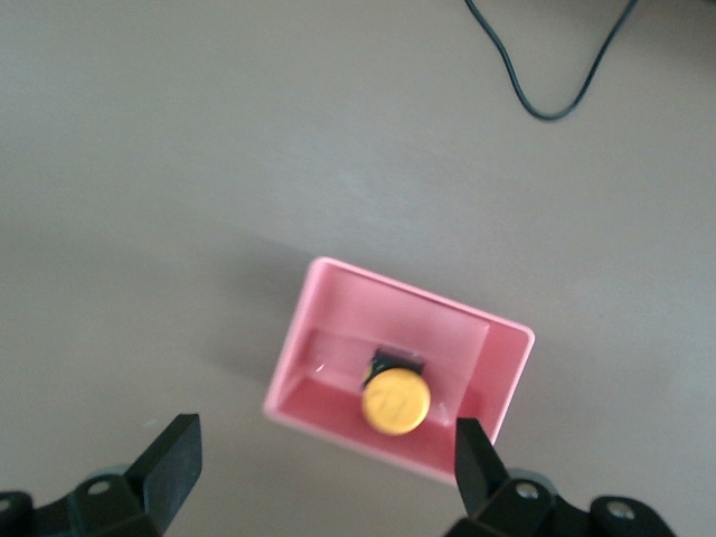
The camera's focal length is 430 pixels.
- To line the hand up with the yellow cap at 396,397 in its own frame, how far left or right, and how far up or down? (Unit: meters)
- Move the gripper 0.033 m to the right and 0.027 m down.
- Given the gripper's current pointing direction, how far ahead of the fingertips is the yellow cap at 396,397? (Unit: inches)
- 3.6 in ahead.
